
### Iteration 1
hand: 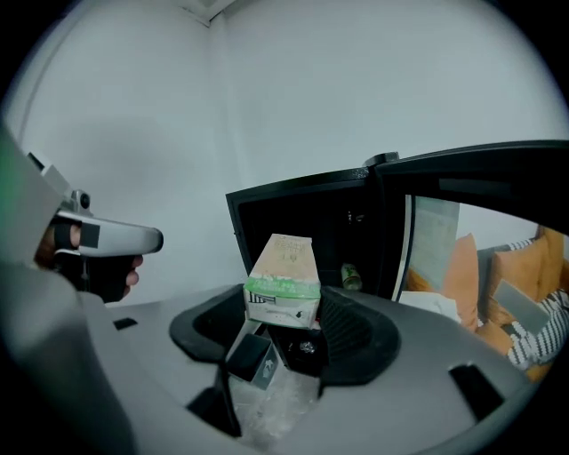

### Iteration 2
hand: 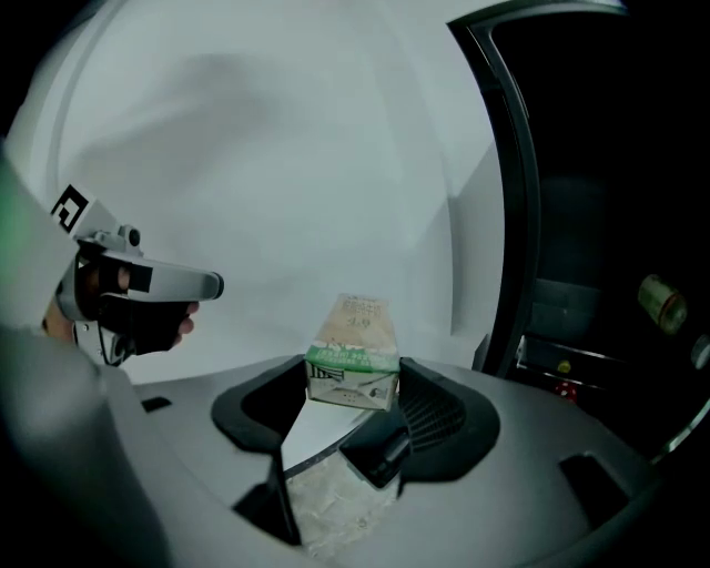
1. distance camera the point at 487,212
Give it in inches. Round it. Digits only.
15
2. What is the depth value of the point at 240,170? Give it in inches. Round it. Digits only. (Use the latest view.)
10
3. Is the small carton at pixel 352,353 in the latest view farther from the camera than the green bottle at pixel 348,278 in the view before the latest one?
no
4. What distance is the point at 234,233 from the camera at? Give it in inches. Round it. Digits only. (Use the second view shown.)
11
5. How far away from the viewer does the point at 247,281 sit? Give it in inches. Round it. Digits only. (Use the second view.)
12
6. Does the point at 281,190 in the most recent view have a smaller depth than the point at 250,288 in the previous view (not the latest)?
no
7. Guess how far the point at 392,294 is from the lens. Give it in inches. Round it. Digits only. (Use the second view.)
22
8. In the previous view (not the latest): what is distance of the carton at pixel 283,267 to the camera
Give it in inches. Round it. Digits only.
4
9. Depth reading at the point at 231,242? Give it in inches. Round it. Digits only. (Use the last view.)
11
